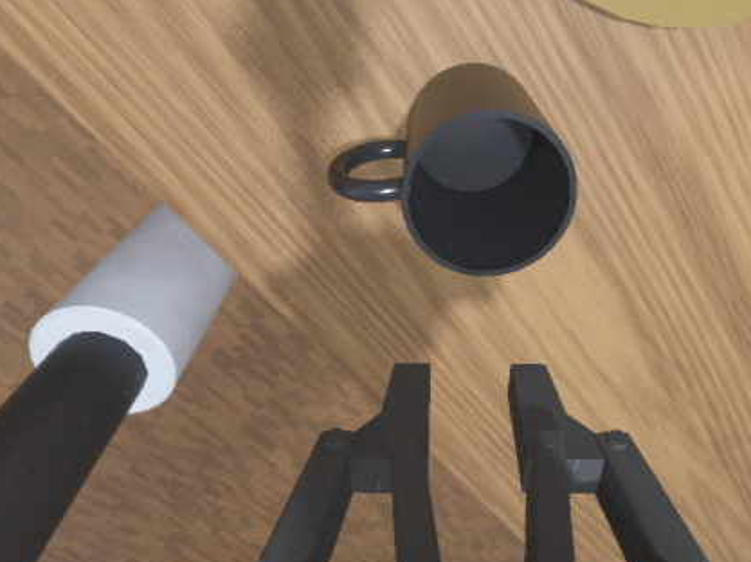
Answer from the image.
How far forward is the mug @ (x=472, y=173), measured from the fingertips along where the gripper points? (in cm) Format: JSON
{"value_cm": 19.6}
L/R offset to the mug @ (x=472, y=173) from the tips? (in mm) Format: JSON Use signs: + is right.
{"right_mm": 11}
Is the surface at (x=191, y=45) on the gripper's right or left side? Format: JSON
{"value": "left"}
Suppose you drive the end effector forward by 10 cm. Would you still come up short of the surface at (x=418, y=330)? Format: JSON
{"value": true}
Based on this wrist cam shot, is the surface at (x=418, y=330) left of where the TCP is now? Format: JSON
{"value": true}
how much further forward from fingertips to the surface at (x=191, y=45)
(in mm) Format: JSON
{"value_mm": 198}
